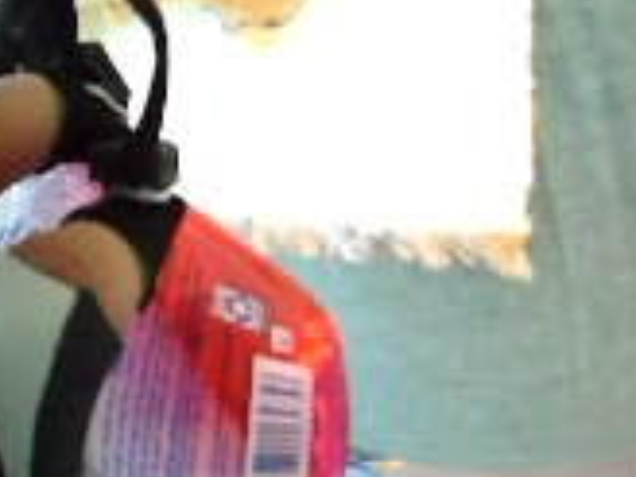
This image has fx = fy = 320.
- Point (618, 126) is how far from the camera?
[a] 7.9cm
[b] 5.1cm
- [a]
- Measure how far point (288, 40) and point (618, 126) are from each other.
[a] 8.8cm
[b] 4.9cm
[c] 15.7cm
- [c]
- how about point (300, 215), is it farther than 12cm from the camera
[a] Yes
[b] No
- [a]
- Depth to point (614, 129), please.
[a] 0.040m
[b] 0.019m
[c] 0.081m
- [c]
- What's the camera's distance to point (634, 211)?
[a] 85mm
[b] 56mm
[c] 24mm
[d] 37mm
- [a]
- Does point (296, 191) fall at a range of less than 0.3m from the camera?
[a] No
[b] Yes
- [b]
